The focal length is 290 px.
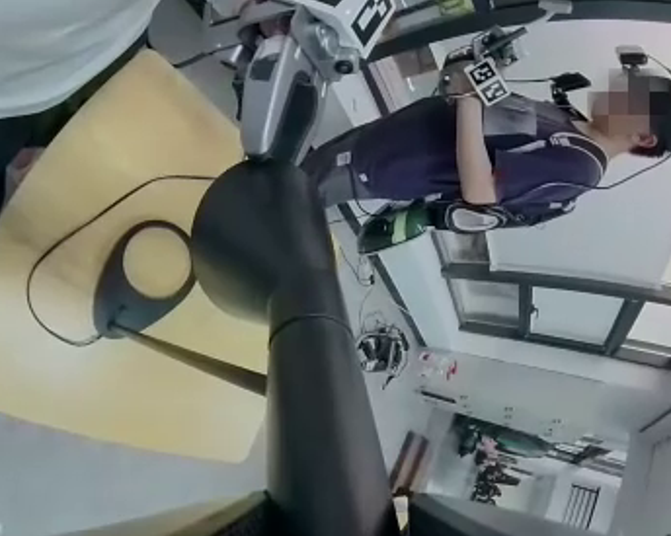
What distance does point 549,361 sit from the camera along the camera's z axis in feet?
7.426

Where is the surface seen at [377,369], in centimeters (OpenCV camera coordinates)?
(32.9, 77.1, 216.2)

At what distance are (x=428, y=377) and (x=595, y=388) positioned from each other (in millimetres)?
1565

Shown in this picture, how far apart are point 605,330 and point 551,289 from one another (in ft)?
2.317

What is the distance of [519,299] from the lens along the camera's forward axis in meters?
2.243

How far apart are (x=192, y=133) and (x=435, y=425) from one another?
398.3cm

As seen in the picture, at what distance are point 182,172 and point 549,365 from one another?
2.985 metres

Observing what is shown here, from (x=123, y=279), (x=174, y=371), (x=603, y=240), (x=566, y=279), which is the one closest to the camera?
(x=123, y=279)

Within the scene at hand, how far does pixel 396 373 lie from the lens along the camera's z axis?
2446 mm

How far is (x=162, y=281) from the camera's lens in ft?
1.530

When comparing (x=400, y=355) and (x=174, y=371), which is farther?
(x=400, y=355)

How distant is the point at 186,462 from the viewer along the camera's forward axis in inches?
45.04

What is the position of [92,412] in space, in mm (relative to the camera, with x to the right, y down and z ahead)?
(-397, 205, 355)

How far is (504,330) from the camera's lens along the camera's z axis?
2.664 m

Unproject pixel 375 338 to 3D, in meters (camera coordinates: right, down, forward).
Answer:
(0.307, 0.525, 2.188)

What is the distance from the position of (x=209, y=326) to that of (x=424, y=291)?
81.30 inches

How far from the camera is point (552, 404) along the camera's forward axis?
1999 mm

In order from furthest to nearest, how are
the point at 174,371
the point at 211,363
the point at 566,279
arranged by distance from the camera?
1. the point at 566,279
2. the point at 174,371
3. the point at 211,363

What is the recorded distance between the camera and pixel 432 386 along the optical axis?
9.040 ft

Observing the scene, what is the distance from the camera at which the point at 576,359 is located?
214.6 centimetres

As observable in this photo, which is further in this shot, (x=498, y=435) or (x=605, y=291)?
(x=498, y=435)

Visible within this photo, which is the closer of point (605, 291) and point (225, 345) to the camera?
point (225, 345)

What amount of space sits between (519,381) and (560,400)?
405mm
